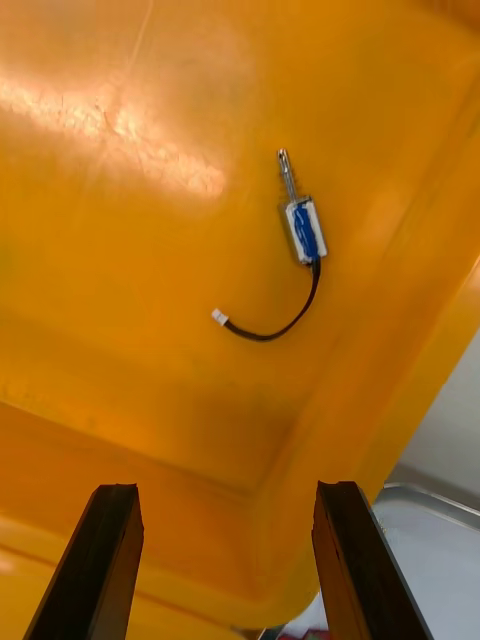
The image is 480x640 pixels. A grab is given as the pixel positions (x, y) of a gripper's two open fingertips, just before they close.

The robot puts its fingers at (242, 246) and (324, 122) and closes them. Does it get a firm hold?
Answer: Yes

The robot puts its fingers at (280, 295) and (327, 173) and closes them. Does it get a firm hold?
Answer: Yes

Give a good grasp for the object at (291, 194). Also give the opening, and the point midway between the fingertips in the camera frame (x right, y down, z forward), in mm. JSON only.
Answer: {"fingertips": [[266, 240], [338, 219]], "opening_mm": 37, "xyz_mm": [36, -40, 198]}

